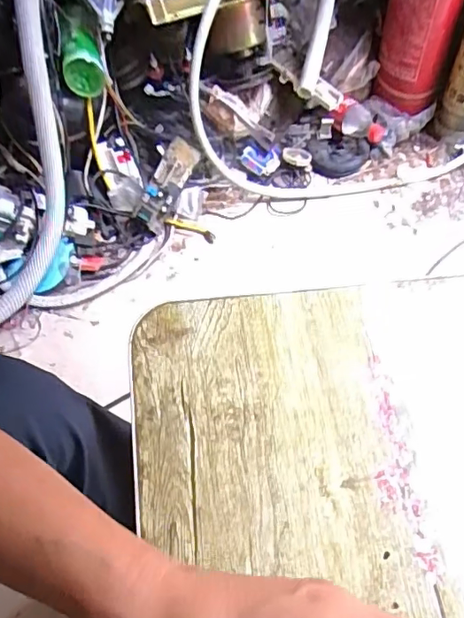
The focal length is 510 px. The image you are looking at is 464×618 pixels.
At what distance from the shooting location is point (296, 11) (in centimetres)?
115.5

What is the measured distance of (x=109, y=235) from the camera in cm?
111.0

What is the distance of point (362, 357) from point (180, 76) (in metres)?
0.908

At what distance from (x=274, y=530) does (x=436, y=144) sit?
115.7 cm

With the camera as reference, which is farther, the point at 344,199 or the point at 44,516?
the point at 344,199

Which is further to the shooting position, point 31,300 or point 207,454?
point 31,300

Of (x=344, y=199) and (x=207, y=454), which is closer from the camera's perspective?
(x=207, y=454)

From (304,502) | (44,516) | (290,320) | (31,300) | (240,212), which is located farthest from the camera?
(240,212)

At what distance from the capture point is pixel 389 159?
1.222m

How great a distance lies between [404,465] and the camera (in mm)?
340

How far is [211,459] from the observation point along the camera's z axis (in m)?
0.351

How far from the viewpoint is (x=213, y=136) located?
1143 millimetres

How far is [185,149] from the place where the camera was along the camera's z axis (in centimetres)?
107.8

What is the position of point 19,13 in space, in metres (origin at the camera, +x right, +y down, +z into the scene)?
(-0.317, -0.431, 0.975)

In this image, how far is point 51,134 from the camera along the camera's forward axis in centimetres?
105.3

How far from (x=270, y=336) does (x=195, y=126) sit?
0.794m

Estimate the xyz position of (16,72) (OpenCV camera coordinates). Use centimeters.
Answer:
(-35.0, -36.9, 102.9)

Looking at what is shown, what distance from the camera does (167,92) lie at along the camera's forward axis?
1154 mm

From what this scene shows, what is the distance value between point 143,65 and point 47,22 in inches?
9.06

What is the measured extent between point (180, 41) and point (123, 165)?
23.5 cm

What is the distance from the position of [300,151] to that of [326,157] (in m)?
0.057

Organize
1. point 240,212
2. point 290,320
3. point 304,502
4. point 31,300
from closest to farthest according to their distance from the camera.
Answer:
point 304,502 → point 290,320 → point 31,300 → point 240,212

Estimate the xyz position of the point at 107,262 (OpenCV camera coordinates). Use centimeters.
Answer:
(-23.2, -6.8, 107.6)
